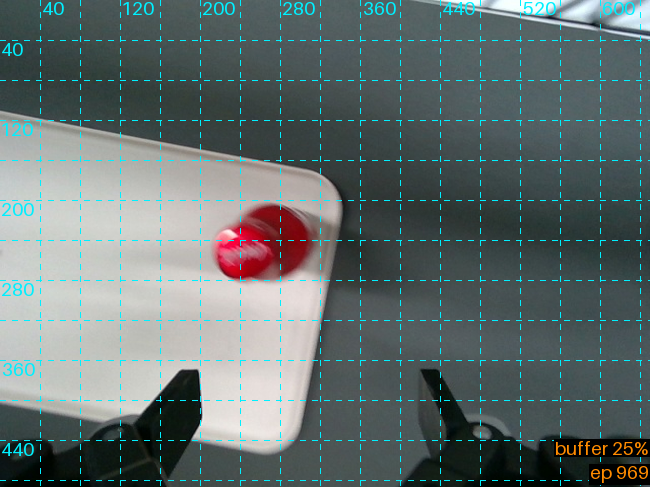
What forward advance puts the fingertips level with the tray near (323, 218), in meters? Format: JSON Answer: {"value_m": 0.216}
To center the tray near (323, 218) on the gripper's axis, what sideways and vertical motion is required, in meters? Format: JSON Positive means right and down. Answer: {"right_m": 0.003, "down_m": -0.050}
